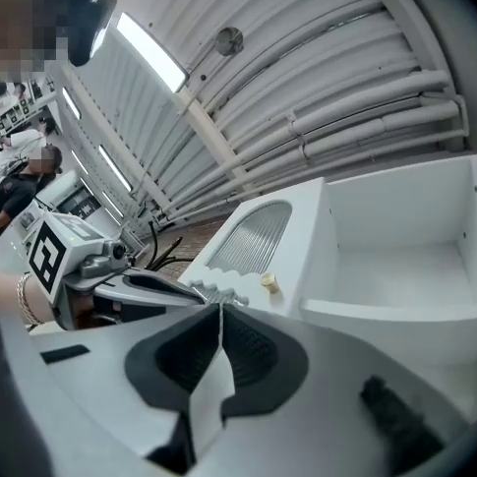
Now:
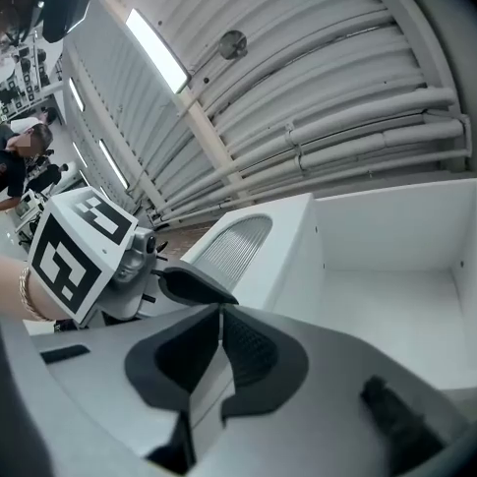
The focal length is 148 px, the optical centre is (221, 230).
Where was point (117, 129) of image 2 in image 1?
[116, 133]
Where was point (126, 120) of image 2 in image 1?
[124, 124]
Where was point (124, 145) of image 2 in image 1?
[124, 148]
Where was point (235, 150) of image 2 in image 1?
[237, 144]
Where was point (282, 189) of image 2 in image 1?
[288, 179]
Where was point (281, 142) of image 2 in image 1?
[284, 132]
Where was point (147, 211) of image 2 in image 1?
[152, 212]
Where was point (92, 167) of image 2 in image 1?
[93, 174]
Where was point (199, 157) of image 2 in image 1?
[201, 154]
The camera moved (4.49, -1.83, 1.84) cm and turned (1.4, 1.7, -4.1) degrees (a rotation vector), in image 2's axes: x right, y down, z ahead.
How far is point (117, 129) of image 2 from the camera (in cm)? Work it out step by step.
In image 1: (116, 133)
Lens distortion: too large to triangulate
Depth by eye ≈ 236.8 cm
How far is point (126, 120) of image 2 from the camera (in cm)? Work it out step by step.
In image 1: (124, 124)
Lens distortion: too large to triangulate
Depth by eye ≈ 207.0 cm
